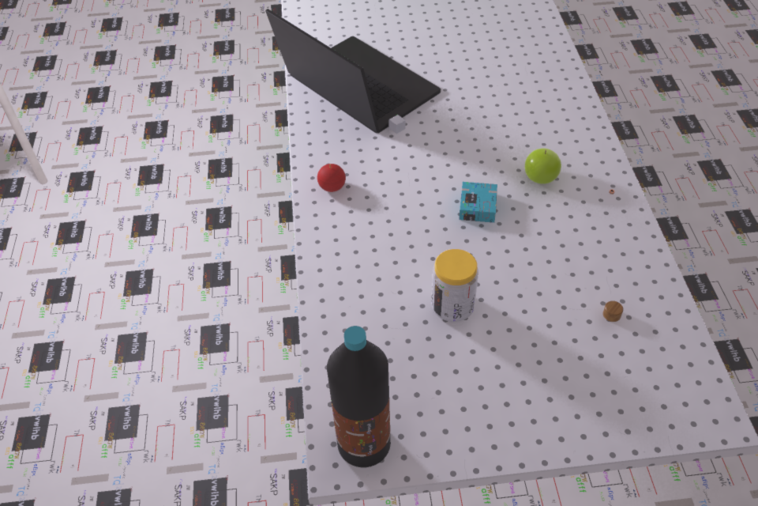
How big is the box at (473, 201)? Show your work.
True size ≈ 7.2 cm
Edge pixels: (460, 200), (495, 203)
Size in the image = √((495 − 460)² + (203 − 200)²) = 35 px
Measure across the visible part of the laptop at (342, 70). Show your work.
True size ≈ 37.1 cm
Edge pixels: (272, 28), (410, 111)
Size in the image = √((410 − 272)² + (111 − 28)²) = 161 px
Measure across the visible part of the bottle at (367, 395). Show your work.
True size ≈ 8.4 cm
Edge pixels: (330, 397), (389, 395)
Size in the image = √((389 − 330)² + (397 − 395)²) = 59 px
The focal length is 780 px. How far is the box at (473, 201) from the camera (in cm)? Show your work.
Distance = focal length × true size / size in the image = 780 × 7.2 / 35 = 160.5 cm
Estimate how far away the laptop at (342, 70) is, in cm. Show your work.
Distance = focal length × true size / size in the image = 780 × 37.1 / 161 = 179.7 cm
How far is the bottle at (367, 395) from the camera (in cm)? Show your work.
Distance = focal length × true size / size in the image = 780 × 8.4 / 59 = 111.1 cm
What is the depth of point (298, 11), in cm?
211.5
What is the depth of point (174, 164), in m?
2.816
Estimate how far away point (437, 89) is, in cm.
186.1
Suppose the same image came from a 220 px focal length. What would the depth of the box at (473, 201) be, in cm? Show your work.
Distance = focal length × true size / size in the image = 220 × 7.2 / 35 = 45.3 cm
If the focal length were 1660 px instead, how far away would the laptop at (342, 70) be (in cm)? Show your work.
Distance = focal length × true size / size in the image = 1660 × 37.1 / 161 = 382.5 cm
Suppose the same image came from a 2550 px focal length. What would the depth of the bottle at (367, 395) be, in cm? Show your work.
Distance = focal length × true size / size in the image = 2550 × 8.4 / 59 = 363.1 cm
